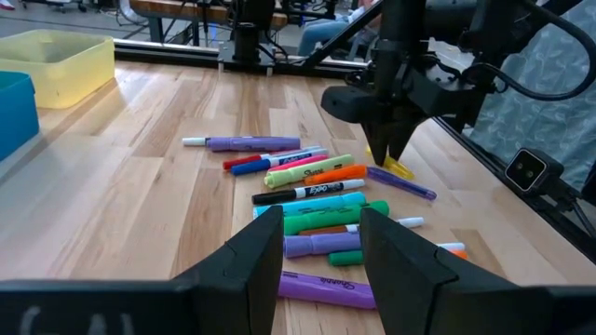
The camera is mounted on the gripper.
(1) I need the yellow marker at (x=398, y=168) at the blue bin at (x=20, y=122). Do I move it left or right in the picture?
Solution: left
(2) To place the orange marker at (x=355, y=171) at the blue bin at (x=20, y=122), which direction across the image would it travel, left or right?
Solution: left
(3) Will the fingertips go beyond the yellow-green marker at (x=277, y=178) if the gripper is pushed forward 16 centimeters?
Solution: no
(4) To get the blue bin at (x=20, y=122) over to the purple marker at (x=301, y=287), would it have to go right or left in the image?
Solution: right
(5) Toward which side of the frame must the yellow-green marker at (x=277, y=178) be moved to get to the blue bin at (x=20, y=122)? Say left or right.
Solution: left
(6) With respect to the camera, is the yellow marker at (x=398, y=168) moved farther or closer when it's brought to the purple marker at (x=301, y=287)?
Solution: closer
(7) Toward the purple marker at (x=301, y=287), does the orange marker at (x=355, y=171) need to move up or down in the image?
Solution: down
